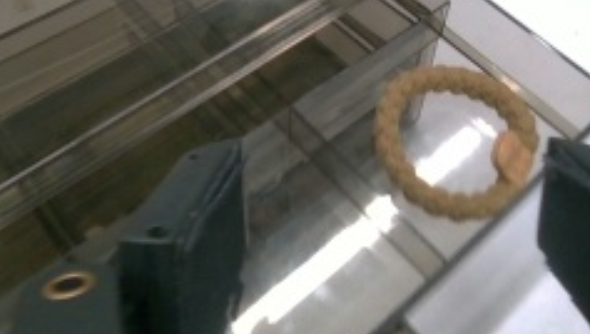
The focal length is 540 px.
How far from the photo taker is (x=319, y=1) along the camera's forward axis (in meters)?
0.16

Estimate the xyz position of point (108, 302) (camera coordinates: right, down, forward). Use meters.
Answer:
(-0.022, 0.016, 0.067)

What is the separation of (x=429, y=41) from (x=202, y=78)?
90 millimetres

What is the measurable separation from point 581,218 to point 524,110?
95 millimetres

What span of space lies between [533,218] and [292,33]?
14.8cm

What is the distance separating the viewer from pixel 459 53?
7.53 inches

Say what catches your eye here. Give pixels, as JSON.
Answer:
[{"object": "beaded ring", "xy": [456, 143]}, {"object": "smoky organizer box", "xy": [118, 73]}]

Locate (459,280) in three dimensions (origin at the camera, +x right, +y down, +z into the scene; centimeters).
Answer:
(6.9, 4.7, 22.2)

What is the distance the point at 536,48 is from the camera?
6.42 inches

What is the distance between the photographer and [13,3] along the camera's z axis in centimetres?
23.3

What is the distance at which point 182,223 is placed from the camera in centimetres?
7.7

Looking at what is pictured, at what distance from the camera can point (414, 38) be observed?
0.19 meters

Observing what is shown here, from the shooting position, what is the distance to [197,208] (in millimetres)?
81

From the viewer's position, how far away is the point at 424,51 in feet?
0.63
